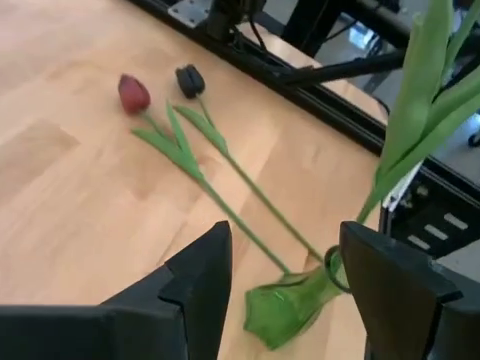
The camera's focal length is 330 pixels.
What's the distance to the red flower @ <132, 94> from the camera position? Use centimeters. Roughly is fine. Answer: 38
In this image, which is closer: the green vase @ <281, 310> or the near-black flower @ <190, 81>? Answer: green vase
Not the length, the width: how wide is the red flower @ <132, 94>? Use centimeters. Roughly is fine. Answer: 3
